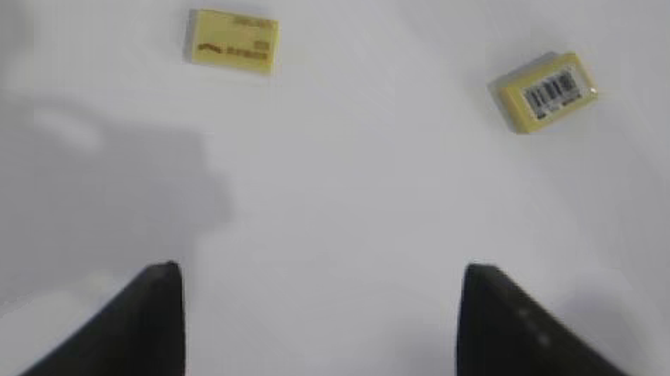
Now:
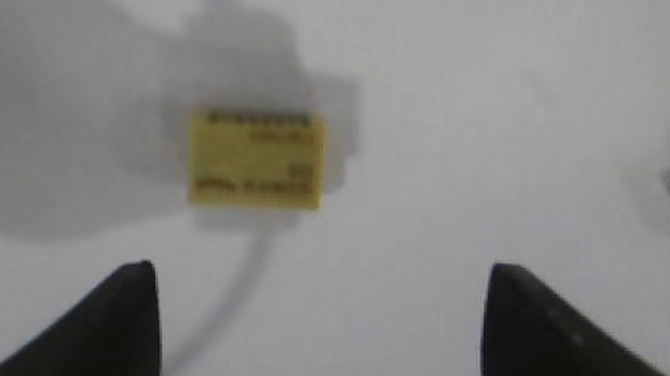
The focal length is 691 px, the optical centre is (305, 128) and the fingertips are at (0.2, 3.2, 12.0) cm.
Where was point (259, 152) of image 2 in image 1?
[237, 30]
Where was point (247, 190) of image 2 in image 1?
[228, 53]
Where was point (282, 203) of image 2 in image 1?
[249, 65]
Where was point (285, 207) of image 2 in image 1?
[251, 69]
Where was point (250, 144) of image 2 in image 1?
[232, 25]
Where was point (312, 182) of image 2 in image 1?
[268, 53]
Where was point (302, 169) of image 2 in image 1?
[262, 44]
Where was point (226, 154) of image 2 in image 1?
[217, 30]
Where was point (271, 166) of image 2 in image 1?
[244, 40]
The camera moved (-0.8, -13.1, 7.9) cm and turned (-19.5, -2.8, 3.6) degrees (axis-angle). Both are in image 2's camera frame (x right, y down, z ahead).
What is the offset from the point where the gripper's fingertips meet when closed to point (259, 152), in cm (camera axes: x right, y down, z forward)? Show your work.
Same point in image 1: (237, 30)
Lens distortion: small
Corrected for the turn = (237, 30) rotated by (19.5, 2.8, -3.6) degrees = (251, -228)
Shift in y = -228 - 152 = -380 px
Pixels from centre = -228 - 128 = -356 px
Depth = (focal length * move down - pixels from centre * move ahead) / shift = (691 * (-13.1) - (-356) * 7.9) / (-380) = (-9052.1 - (-2812.4)) / (-380) = -6239.7 / (-380) = 16.4 cm
Right of the camera = (x - centre x) * depth / focal length = (259 - 305) * 16.4 / 691 = -1.1 cm
Down from the camera = (y - centre y) * depth / focal length = (152 - 128) * 16.4 / 691 = 0.6 cm
Offset = (right, down, depth) - fingertips = (-1.1, 0.6, 16.4) - (0.2, 3.2, 12.0) = (-1.3, -2.6, 4.4) cm
Would the fingertips close on that exact spot? no
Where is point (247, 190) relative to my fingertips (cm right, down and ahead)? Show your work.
Same point in image 1: (228, 53)
Lens distortion: small
Corrected for the turn = (228, 53) rotated by (19.5, 2.8, -3.6) degrees = (243, -199)
Shift in y = -199 - 190 = -389 px
Pixels from centre = -199 - 128 = -327 px
Depth = (focal length * move down - pixels from centre * move ahead) / shift = (691 * (-13.1) - (-327) * 7.9) / (-389) = (-9052.1 - (-2583.3)) / (-389) = -6468.8 / (-389) = 16.6 cm
Right of the camera = (x - centre x) * depth / focal length = (247 - 305) * 16.6 / 691 = -1.4 cm
Down from the camera = (y - centre y) * depth / focal length = (190 - 128) * 16.6 / 691 = 1.5 cm
Offset = (right, down, depth) - fingertips = (-1.4, 1.5, 16.6) - (0.2, 3.2, 12.0) = (-1.6, -1.7, 4.6) cm
Would the fingertips close on that exact spot? no
